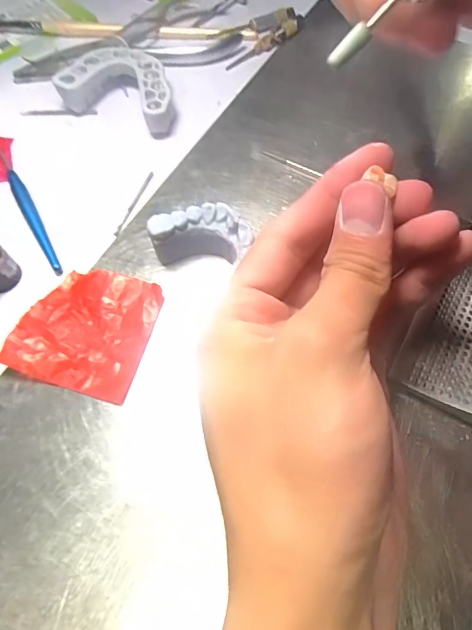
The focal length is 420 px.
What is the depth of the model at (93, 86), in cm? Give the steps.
Edge pixels: (52, 76), (175, 113)
True size ≈ 7.5 cm
Apparent size = √((175 - 52)² + (113 - 76)²) = 128 px
Distance from the camera = focal length × true size / apparent size = 420 × 7.5 / 128 = 24.6 cm
